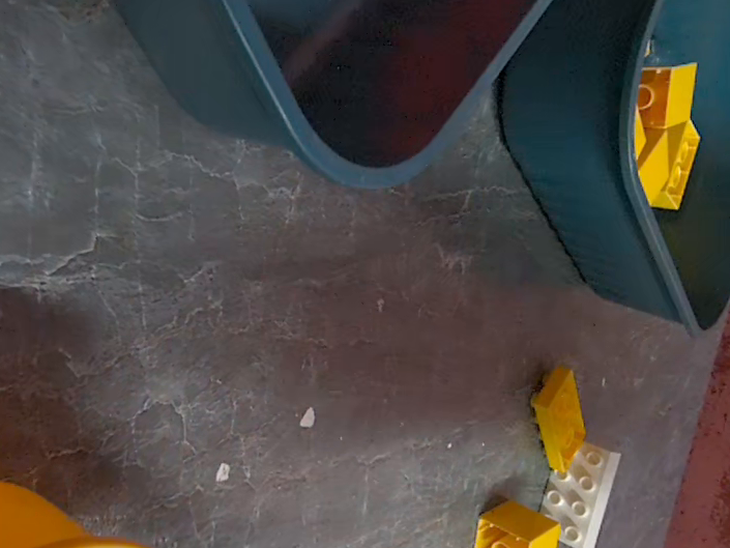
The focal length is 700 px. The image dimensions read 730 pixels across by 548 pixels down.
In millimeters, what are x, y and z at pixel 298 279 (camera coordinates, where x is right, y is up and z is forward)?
(-28, -2, 277)

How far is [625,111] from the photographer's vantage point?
0.318 metres

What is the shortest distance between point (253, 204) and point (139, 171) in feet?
0.170

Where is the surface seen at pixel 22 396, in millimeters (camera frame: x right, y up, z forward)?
(-100, -34, 188)

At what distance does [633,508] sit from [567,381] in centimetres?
26.0

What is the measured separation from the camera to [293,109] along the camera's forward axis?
0.162 meters

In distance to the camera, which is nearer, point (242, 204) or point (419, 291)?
point (242, 204)

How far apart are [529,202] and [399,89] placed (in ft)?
0.666

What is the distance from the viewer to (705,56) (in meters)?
0.491

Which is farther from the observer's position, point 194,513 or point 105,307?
point 194,513

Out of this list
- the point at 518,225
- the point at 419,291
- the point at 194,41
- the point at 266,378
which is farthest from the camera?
the point at 518,225

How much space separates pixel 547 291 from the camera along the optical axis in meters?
0.459

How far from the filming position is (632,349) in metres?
0.595

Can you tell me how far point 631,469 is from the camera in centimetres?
65.1

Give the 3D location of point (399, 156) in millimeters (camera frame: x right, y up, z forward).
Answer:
(7, 31, 204)

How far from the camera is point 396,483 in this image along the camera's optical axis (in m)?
0.364

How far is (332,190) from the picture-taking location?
0.932ft

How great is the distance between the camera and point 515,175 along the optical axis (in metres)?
0.399

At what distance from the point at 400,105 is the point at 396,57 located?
0.025 metres

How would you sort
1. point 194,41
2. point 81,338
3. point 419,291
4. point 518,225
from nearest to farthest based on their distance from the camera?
point 194,41, point 81,338, point 419,291, point 518,225

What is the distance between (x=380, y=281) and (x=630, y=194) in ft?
0.372

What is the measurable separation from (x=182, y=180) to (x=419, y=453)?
210 mm

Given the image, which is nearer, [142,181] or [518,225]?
[142,181]
